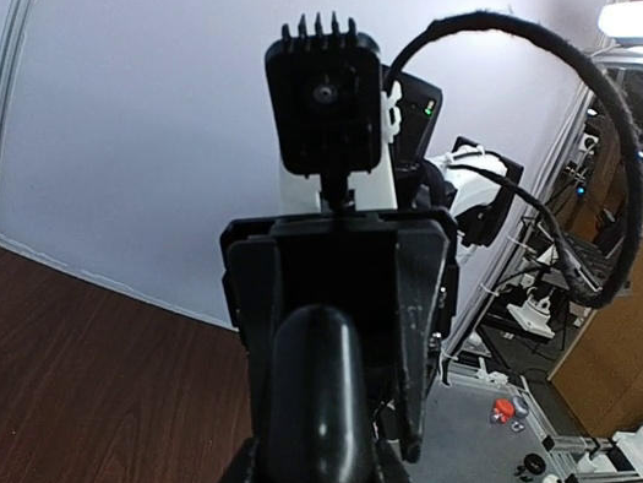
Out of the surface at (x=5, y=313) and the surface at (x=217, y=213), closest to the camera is the surface at (x=5, y=313).
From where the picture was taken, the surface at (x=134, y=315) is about 644 millimeters away.
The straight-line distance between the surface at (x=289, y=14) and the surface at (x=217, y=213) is 357 millimeters.
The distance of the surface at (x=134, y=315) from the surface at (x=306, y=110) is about 625 millimeters.
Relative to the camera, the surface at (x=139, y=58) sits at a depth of 592 millimeters.
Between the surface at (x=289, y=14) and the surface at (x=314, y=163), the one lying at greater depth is the surface at (x=289, y=14).
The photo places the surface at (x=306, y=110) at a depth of 129 millimeters.
